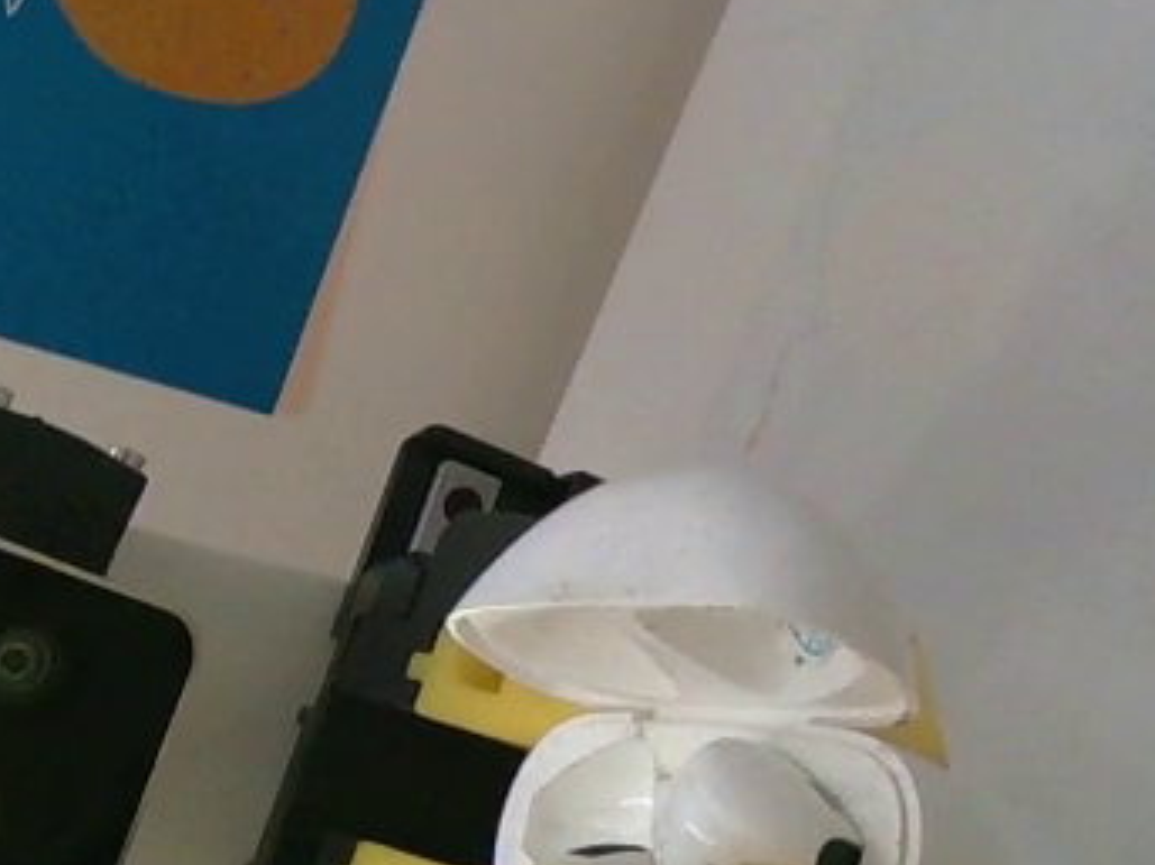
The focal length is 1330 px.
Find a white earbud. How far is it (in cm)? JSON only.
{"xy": [742, 836], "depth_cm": 9.6}
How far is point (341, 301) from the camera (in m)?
0.71
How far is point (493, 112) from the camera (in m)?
0.71
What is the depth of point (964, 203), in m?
0.45
